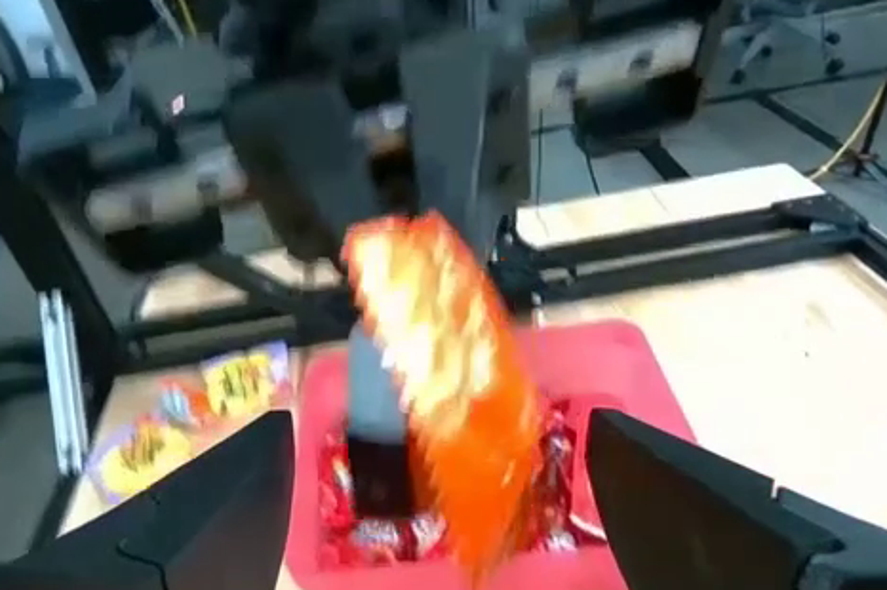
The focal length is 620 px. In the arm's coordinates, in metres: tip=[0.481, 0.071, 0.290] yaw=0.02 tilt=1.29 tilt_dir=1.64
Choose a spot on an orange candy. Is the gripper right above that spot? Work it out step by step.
Orange candy: pixel (436, 316)
Going straight down, the gripper lands at: (450, 433)
Gap right in the picture ≈ 0.000 m
Gap up in the picture ≈ 0.002 m
Picture right, in the arm's axes = (cos(yaw), sin(yaw)) = (cos(0.02), sin(0.02)) = (1.000, 0.020)
Picture up, in the arm's axes = (-sin(yaw), cos(yaw)) = (-0.020, 1.000)
Move = gap right * picture right + gap up * picture up = 0.000 * (1.000, 0.020) + 0.002 * (-0.020, 1.000) = (0.000, 0.002) m
Goal = tip + move = (0.481, 0.071) + (0.000, 0.002) = (0.481, 0.073) m
Distance to move = sqrt(0.000^2 + 0.002^2) = 0.002 m
Lined up (within 0.02 m)? 0.002 < 0.02, so yes
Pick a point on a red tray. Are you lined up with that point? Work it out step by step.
Red tray: pixel (592, 364)
Going straight down, the gripper lands at: (450, 433)
Gap right in the picture ≈ 0.108 m
Gap up in the picture ≈ 0.292 m
Picture right, in the arm's axes = (cos(yaw), sin(yaw)) = (cos(0.02), sin(0.02)) = (1.000, 0.020)
Picture up, in the arm's axes = (-sin(yaw), cos(yaw)) = (-0.020, 1.000)
Move = gap right * picture right + gap up * picture up = 0.108 * (1.000, 0.020) + 0.292 * (-0.020, 1.000) = (0.102, 0.294) m
Goal = tip + move = (0.481, 0.071) + (0.102, 0.294) = (0.583, 0.365) m
Distance to move = sqrt(0.102^2 + 0.294^2) = 0.311 m
Lined up (within 0.02 m)? 0.311 >= 0.02, so no
